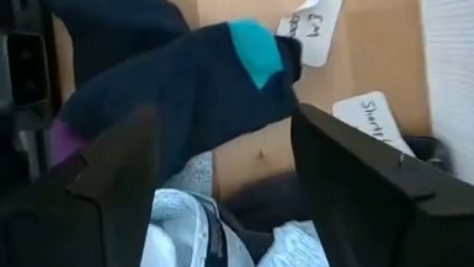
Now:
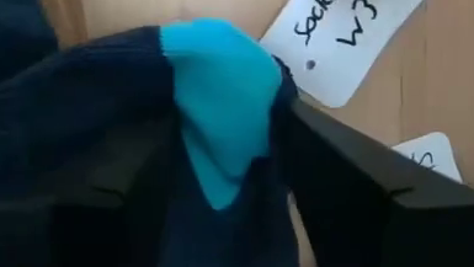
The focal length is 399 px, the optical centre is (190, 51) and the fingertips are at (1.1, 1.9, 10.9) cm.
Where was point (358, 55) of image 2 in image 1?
[321, 41]
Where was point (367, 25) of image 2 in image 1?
[319, 26]
